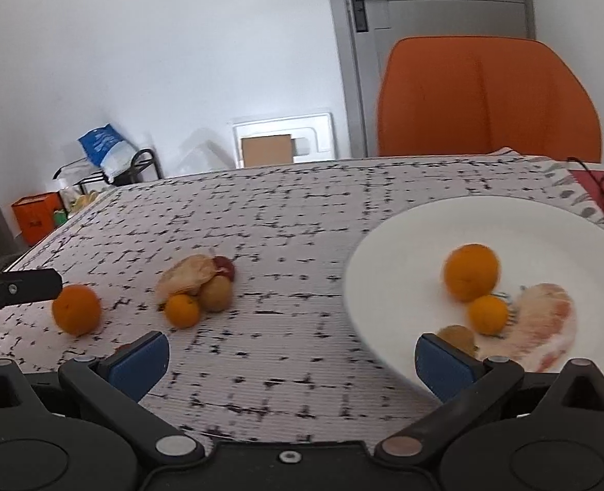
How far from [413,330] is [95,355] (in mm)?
225

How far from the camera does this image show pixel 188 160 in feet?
5.451

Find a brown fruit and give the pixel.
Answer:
(456, 335)

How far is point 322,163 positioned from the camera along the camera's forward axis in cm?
51.0

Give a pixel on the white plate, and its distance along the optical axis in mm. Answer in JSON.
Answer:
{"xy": [434, 233], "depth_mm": 279}

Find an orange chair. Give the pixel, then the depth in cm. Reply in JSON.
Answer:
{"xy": [488, 99], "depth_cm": 66.6}

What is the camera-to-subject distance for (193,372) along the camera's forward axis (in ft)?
0.750

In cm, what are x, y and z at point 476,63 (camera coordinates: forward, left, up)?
(65.4, -35.2, 36.2)

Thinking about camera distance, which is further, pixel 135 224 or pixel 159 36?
pixel 159 36

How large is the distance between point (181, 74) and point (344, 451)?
74.85 inches

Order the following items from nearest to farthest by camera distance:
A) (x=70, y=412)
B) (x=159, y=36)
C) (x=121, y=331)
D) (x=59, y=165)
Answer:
(x=70, y=412), (x=121, y=331), (x=159, y=36), (x=59, y=165)

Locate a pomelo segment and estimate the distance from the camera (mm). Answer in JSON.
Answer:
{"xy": [541, 325], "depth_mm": 183}

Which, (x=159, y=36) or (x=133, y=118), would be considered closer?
(x=159, y=36)

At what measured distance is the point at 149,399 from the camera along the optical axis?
0.211 metres

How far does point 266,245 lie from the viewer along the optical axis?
0.341 metres

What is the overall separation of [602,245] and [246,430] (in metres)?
0.263

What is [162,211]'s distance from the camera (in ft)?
1.510

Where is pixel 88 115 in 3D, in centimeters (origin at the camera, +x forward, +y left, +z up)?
(183.3, 118.8, 73.0)

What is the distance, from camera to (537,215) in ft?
0.852

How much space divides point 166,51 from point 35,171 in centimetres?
129.6

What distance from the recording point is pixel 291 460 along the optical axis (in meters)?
0.054
